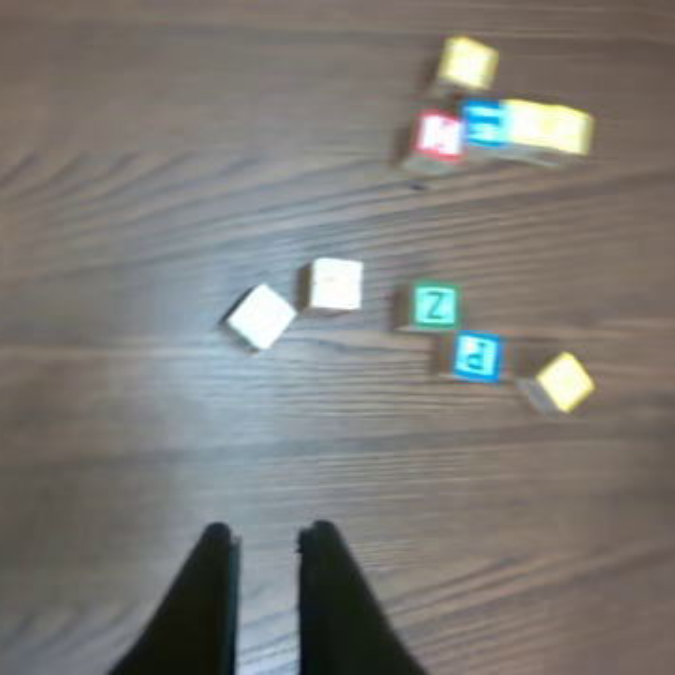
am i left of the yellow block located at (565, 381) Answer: Yes.
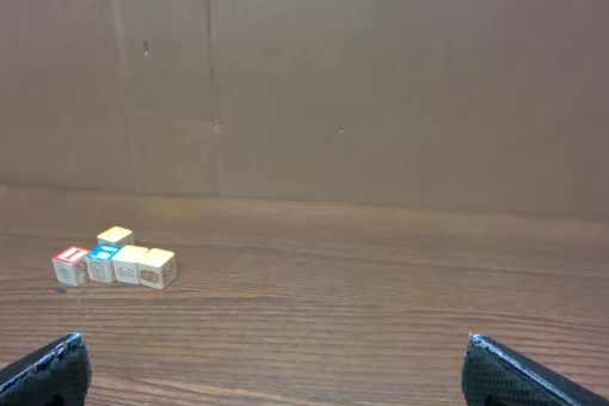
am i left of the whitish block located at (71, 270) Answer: No.
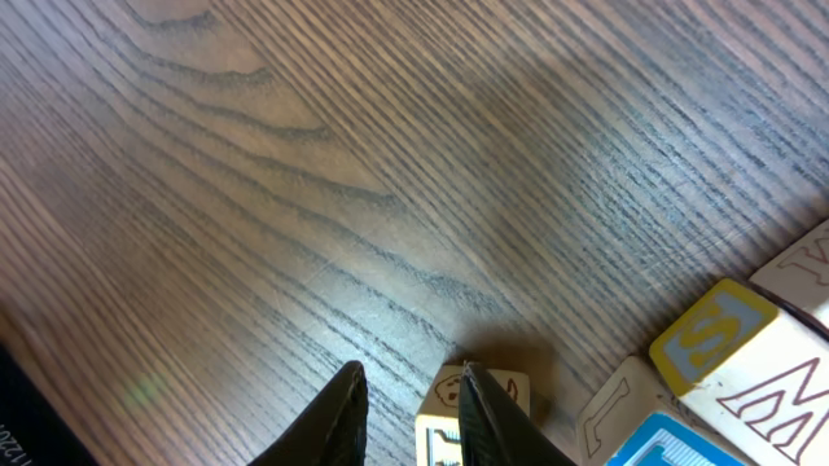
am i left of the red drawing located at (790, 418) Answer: Yes.
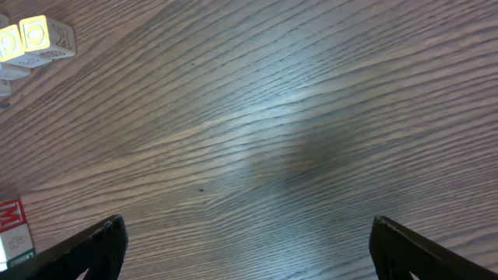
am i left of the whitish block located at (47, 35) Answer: No.
